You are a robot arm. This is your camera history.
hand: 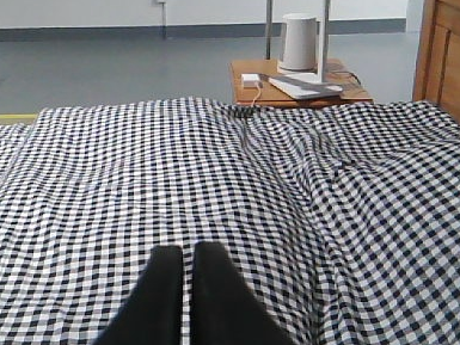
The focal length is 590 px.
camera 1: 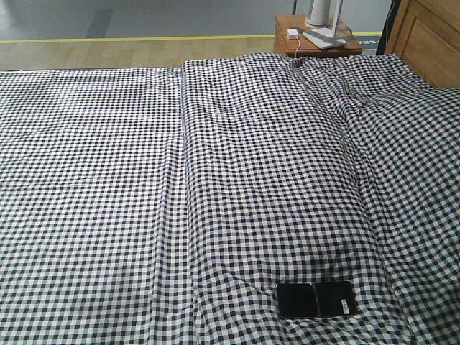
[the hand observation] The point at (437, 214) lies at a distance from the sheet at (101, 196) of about 53 cm.
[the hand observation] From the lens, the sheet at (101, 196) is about 101 cm away.
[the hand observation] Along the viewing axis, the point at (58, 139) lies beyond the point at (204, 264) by 118 cm.
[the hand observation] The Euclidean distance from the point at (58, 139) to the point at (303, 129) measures 55 cm.
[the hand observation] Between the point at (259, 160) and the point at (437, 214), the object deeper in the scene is the point at (259, 160).
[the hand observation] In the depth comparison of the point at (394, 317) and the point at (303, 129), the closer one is the point at (394, 317).
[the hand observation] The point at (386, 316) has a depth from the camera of 80 cm.
